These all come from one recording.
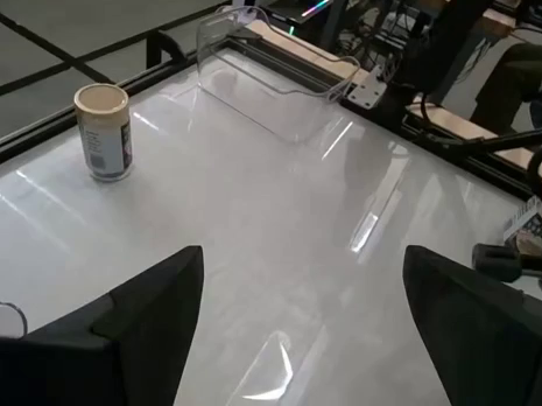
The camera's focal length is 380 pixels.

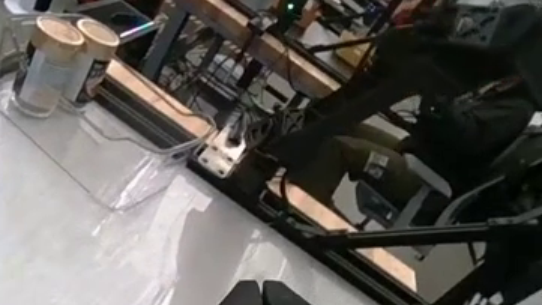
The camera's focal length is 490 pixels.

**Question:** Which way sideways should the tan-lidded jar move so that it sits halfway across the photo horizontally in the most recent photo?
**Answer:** right

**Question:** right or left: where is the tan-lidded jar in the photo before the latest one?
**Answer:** left

